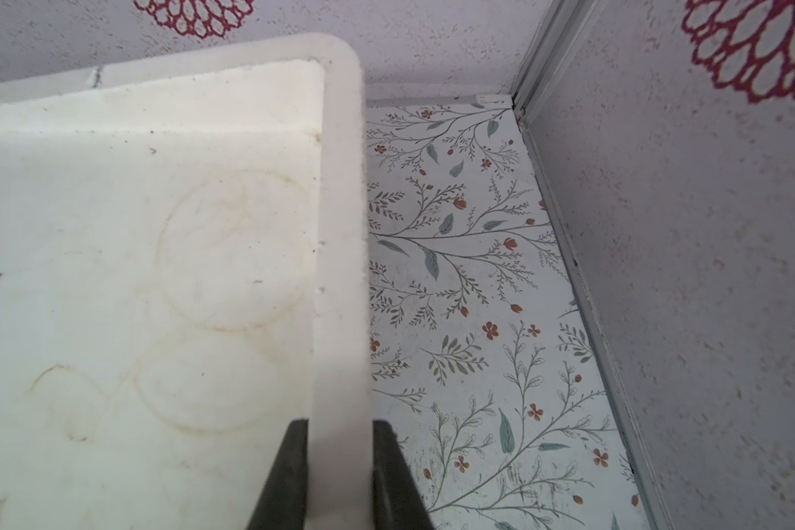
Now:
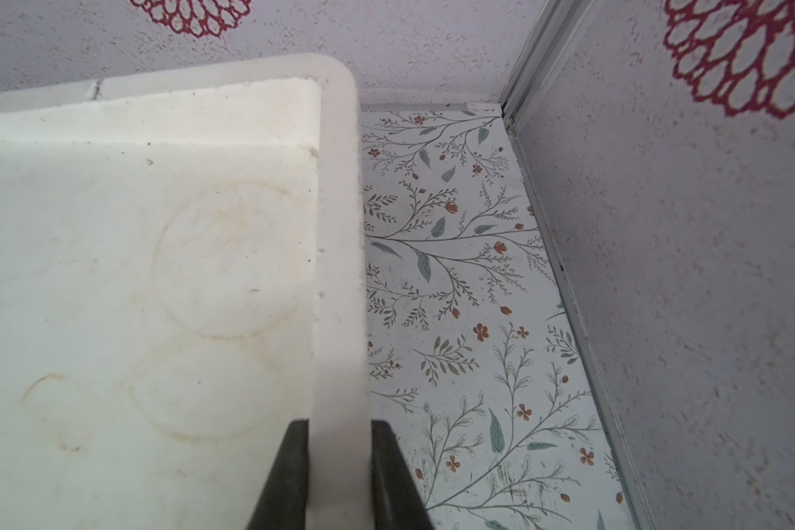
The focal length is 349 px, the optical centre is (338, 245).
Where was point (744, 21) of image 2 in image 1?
[769, 1]
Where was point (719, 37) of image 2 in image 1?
[741, 19]
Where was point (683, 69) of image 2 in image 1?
[703, 54]
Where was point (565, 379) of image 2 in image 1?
[578, 378]
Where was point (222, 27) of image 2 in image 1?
[226, 27]
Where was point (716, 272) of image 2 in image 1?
[739, 267]
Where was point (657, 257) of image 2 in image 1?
[675, 252]
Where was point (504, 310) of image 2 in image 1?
[514, 308]
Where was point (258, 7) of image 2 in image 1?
[260, 6]
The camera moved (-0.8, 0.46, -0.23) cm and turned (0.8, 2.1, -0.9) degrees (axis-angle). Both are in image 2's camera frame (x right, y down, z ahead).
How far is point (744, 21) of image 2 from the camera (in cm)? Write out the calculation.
In image 1: (769, 1)
Lens distortion: small, but non-square pixels can throw off triangulation
Estimated depth: about 27.0 cm
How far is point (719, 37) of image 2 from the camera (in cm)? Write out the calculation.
In image 1: (741, 19)
Lens distortion: small, but non-square pixels can throw off triangulation
Estimated depth: about 28.7 cm
